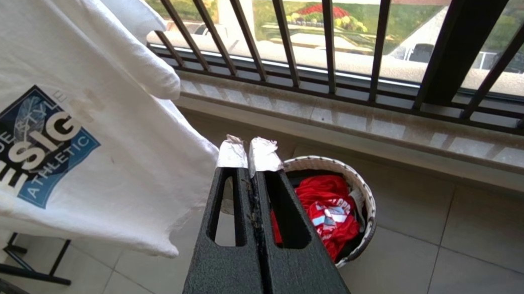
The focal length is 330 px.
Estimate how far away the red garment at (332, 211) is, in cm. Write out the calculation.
True size ≈ 21.5 cm
Edge pixels: (314, 176), (348, 240)
Size in the image = √((348 - 314)² + (240 - 176)²) = 72 px
Depth = focal length · true size / size in the image = 330 · 21.5 / 72 = 98.5 cm
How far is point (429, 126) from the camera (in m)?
0.98
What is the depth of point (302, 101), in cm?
116.4
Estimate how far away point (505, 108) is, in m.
0.87
